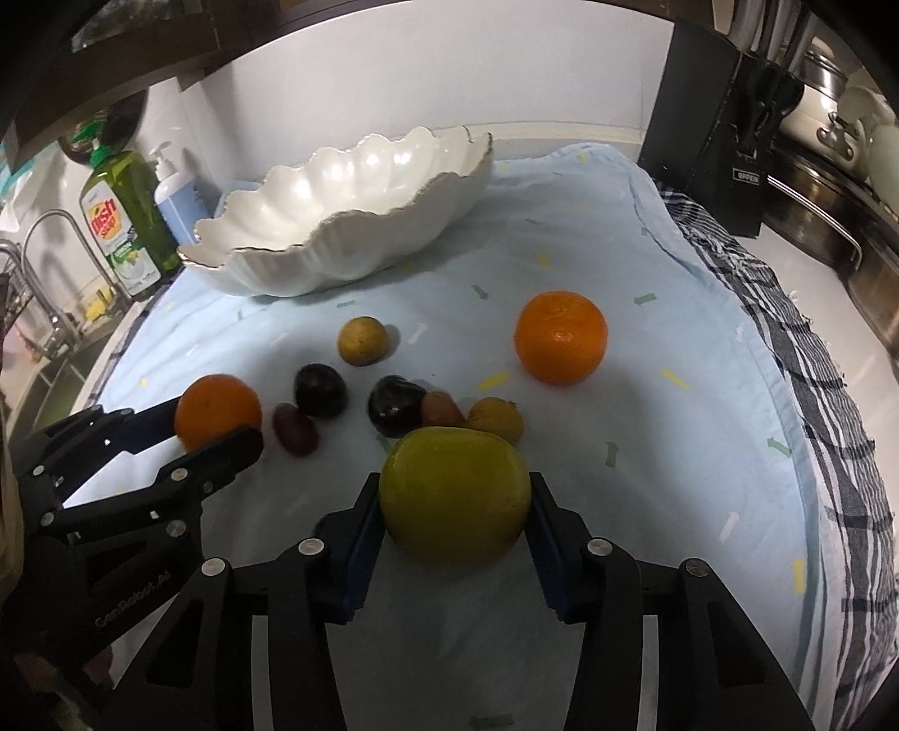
Input: Imagine walking toward the camera from a point far beyond both objects along its line of sight. Which would you reach first, the yellow-green fruit near <454, 491> or the orange near <560, 331>?
Output: The orange.
Input: Suppose a depth sensor read the yellow-green fruit near <454, 491> as exactly as far away as the orange near <560, 331>, and the reading for the orange near <560, 331> was accurate. Was the reading for the yellow-green fruit near <454, 491> too high or too low?
Output: Too high.
